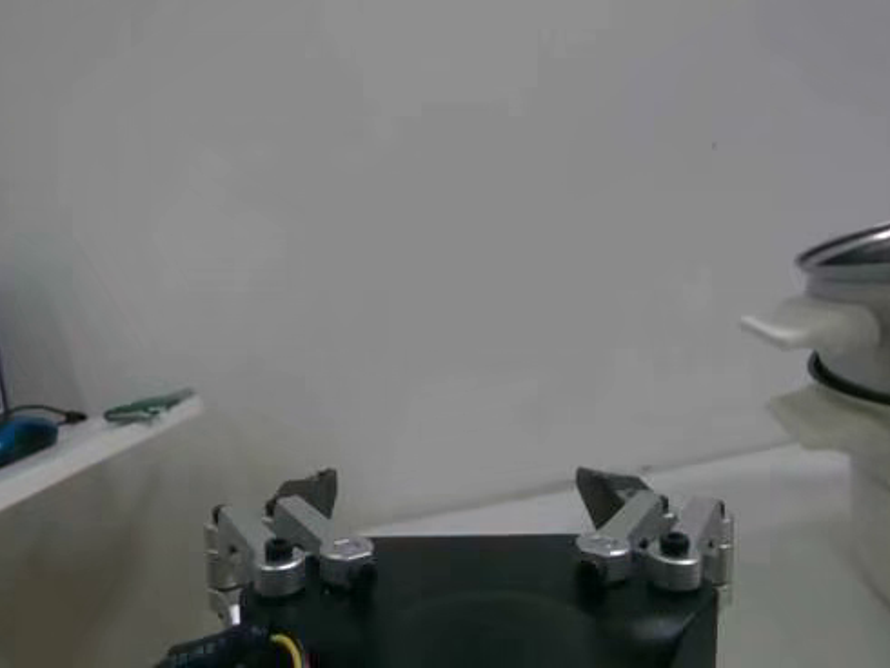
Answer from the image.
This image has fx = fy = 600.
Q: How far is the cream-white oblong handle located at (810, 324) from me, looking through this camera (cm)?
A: The camera is 31.5cm from the cream-white oblong handle located at (810, 324).
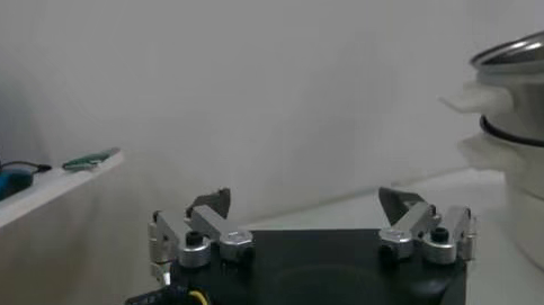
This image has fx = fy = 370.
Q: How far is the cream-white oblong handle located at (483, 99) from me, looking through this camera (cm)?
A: The camera is 33.9cm from the cream-white oblong handle located at (483, 99).
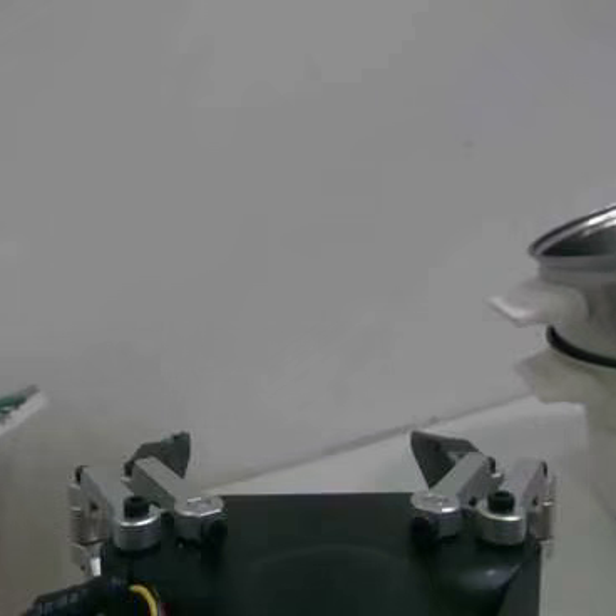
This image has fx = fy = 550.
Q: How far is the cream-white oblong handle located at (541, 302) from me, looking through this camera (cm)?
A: The camera is 36.9cm from the cream-white oblong handle located at (541, 302).
